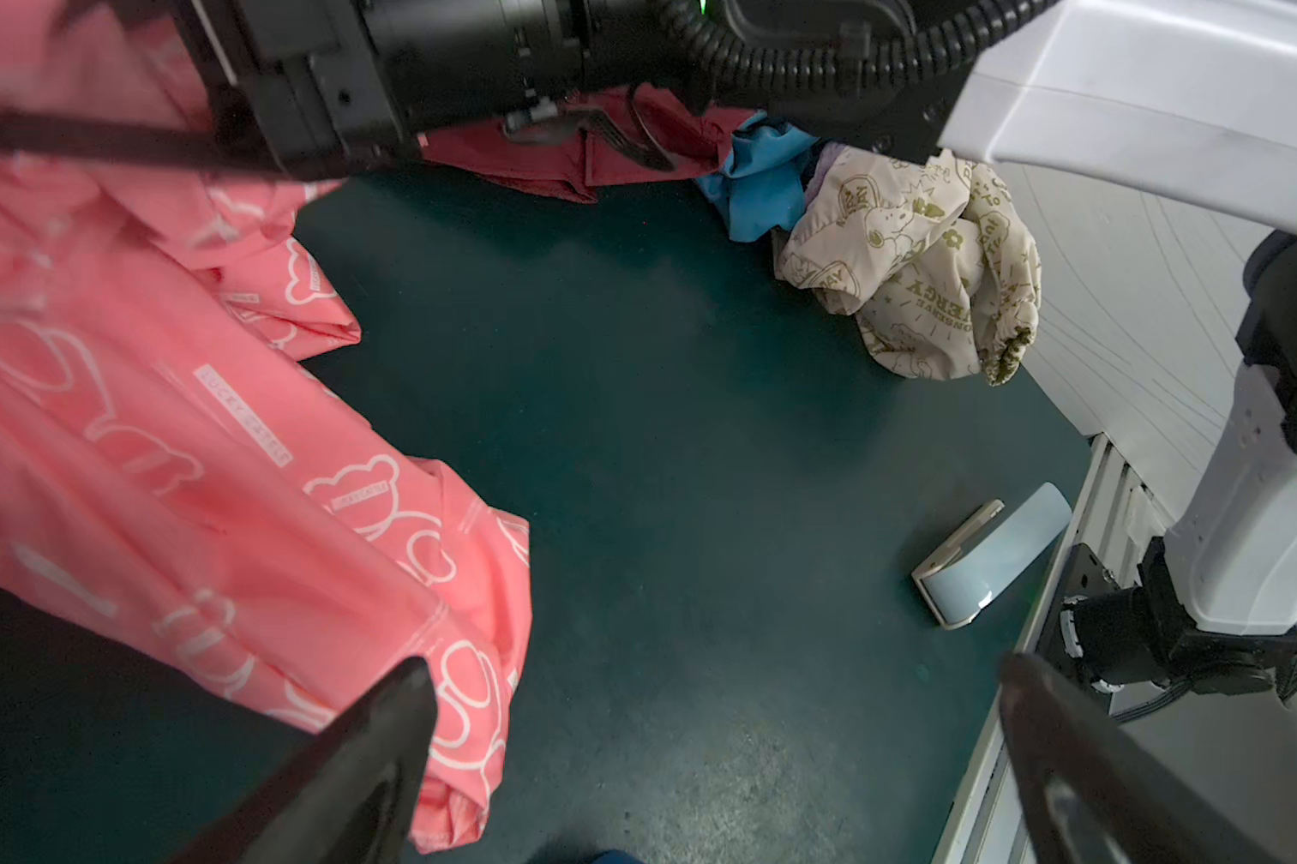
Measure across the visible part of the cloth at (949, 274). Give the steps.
Actual span: about 18.7 cm
Edges: (816, 197), (1037, 325)
Span in the image = sqrt((1037 - 816)^2 + (325 - 197)^2) = 255 px
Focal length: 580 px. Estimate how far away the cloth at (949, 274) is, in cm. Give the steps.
Depth = focal length * actual span / span in the image = 580 * 18.7 / 255 = 42.5 cm
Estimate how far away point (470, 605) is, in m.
0.228
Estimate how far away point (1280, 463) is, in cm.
28.9
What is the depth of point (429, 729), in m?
0.093
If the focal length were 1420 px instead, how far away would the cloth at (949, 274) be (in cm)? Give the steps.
Depth = focal length * actual span / span in the image = 1420 * 18.7 / 255 = 104.1 cm
